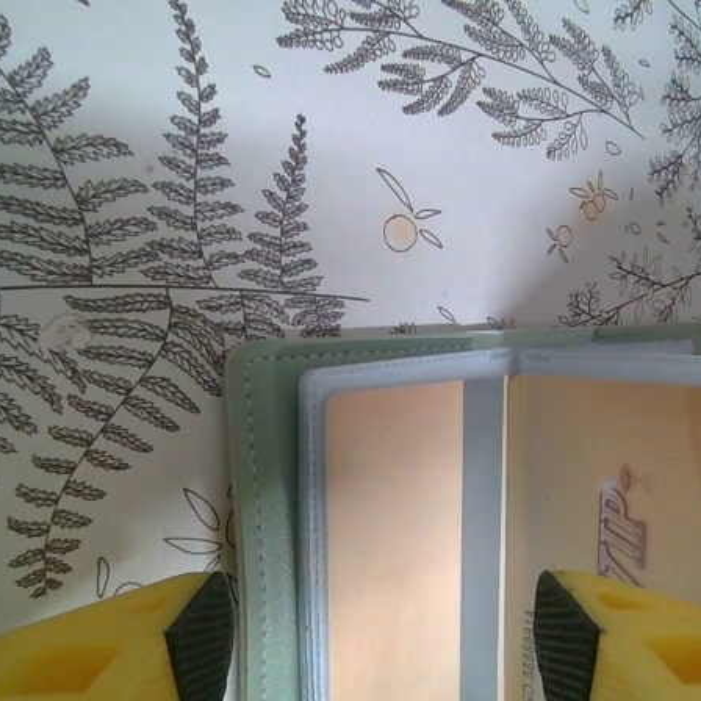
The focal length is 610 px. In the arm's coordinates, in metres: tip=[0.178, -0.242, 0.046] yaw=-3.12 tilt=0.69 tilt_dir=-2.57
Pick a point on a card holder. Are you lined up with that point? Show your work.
Card holder: pixel (468, 398)
Going straight down, the gripper lands at: (299, 545)
Gap right in the picture ~ 0.042 m
Gap up in the picture ~ 0.025 m
Picture right, in the arm's axes = (cos(yaw), sin(yaw)) = (cos(-3.12), sin(-3.12)) = (-1.000, -0.022)
Picture up, in the arm's axes = (-sin(yaw), cos(yaw)) = (0.022, -1.000)
Move = gap right * picture right + gap up * picture up = 0.042 * (-1.000, -0.022) + 0.025 * (0.022, -1.000) = (-0.041, -0.026) m
Target = tip + move = (0.178, -0.242) + (-0.041, -0.026) = (0.137, -0.268) m
Length of the move = sqrt((-0.041)**2 + (-0.026)**2) = 0.049 m
Lined up (within 0.02 m)? 0.049 >= 0.02, so no
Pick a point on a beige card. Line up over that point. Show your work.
Beige card: pixel (391, 438)
Going straight down, the gripper lands at: (299, 545)
Gap right in the picture ~ 0.021 m
Gap up in the picture ~ 0.019 m
Picture right, in the arm's axes = (cos(yaw), sin(yaw)) = (cos(-3.12), sin(-3.12)) = (-1.000, -0.022)
Picture up, in the arm's axes = (-sin(yaw), cos(yaw)) = (0.022, -1.000)
Move = gap right * picture right + gap up * picture up = 0.021 * (-1.000, -0.022) + 0.019 * (0.022, -1.000) = (-0.021, -0.019) m
Target = tip + move = (0.178, -0.242) + (-0.021, -0.019) = (0.157, -0.261) m
Length of the move = sqrt((-0.021)**2 + (-0.019)**2) = 0.028 m
Lined up before the move (within 0.02 m)? 0.028 >= 0.02, so no
